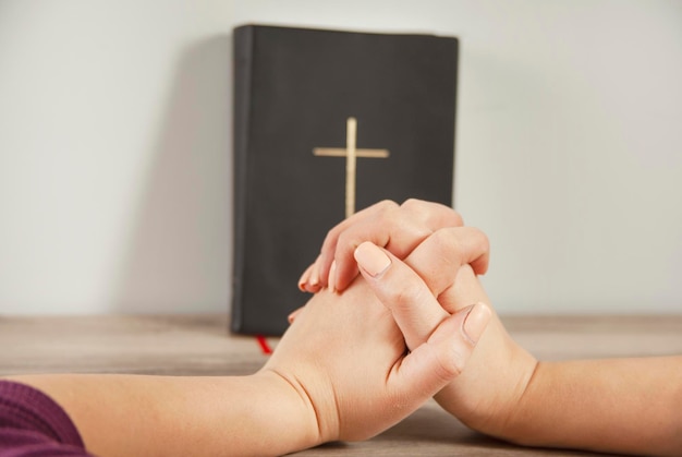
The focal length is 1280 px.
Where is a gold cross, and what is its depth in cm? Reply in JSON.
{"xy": [350, 160], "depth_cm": 87.2}
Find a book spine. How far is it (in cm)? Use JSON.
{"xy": [240, 156], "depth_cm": 86.4}
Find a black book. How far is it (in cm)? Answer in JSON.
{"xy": [329, 147], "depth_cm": 86.9}
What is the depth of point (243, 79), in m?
0.861
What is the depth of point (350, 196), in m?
0.874
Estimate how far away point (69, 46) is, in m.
0.884
